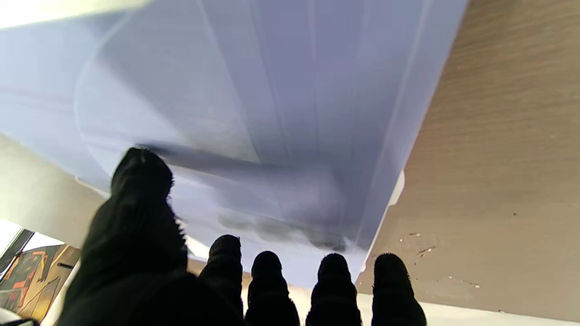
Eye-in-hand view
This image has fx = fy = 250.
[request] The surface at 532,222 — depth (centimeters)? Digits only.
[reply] 15.6
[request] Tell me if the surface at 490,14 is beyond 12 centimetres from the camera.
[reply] No
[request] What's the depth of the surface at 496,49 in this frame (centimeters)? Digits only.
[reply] 8.1
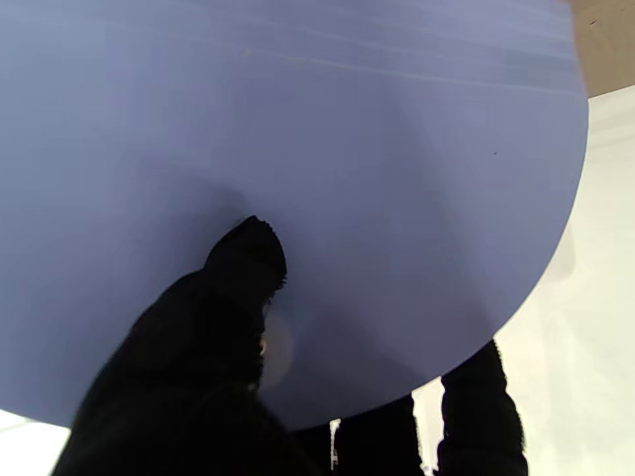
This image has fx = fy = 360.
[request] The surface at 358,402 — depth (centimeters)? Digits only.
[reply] 10.8
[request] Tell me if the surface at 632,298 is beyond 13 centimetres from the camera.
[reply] Yes
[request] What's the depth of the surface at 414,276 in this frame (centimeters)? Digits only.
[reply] 11.3
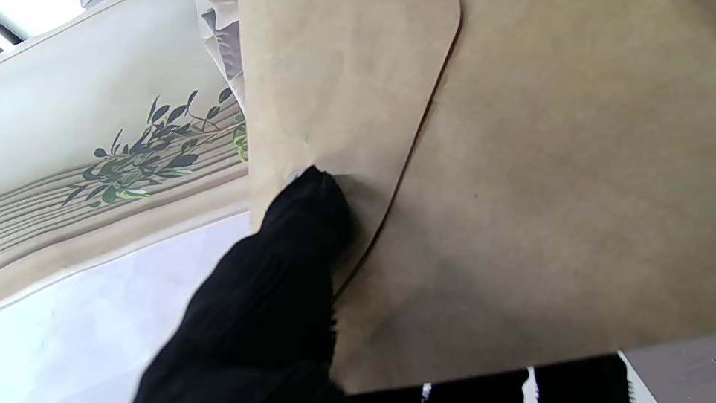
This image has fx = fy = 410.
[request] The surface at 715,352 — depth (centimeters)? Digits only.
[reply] 29.3
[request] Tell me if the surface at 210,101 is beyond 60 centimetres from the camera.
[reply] Yes
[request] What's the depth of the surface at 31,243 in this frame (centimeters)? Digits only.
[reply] 65.3
